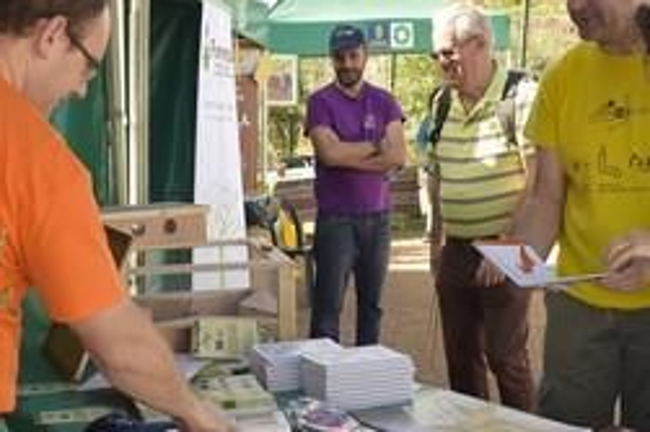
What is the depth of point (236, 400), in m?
2.381
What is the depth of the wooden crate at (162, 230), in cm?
327.7
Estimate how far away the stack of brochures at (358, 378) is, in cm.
258.6
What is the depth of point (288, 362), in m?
2.715
